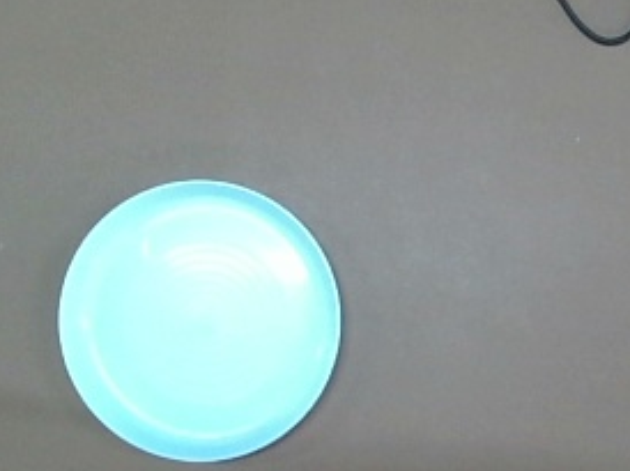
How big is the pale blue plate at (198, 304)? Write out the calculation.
Physical span ~ 18.5 cm
Edge pixels: (60, 321), (339, 321)
Apparent span = 339 - 60 = 279 px
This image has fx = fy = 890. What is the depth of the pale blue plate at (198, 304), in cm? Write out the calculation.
Distance = focal length * physical span / apparent span = 890 * 18.5 / 279 = 59.0 cm
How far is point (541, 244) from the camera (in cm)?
60.1
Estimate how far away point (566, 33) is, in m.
0.60
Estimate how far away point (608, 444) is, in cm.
60.1
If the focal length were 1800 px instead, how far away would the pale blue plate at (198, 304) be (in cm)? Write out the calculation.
Distance = focal length * physical span / apparent span = 1800 * 18.5 / 279 = 119.4 cm
